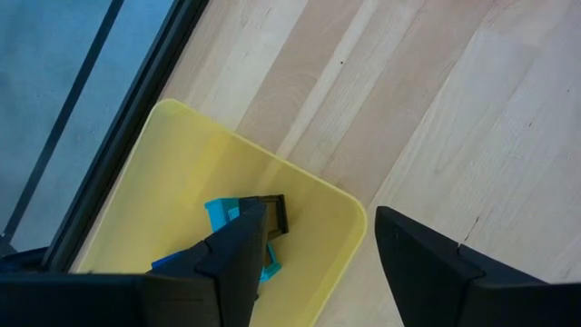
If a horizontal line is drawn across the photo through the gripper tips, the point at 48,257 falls below it.
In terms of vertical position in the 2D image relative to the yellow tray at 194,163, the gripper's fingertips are further down.
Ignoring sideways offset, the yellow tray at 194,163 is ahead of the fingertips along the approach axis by 18 cm.
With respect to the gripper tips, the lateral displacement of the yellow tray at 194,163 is 11 cm to the left.
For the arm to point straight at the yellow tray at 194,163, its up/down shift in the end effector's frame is 4 cm down.
